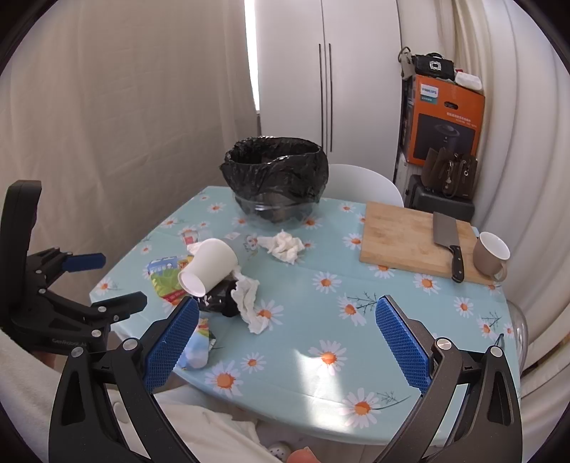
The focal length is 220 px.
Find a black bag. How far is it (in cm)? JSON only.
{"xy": [276, 178], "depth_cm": 43.2}
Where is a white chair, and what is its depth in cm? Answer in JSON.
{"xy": [363, 182], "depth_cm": 69.2}
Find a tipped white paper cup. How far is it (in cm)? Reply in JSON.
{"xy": [209, 265], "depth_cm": 33.3}
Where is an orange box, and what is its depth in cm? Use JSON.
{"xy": [445, 121], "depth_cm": 80.9}
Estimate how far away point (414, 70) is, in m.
0.79
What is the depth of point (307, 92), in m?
1.24
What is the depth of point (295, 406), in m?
0.24
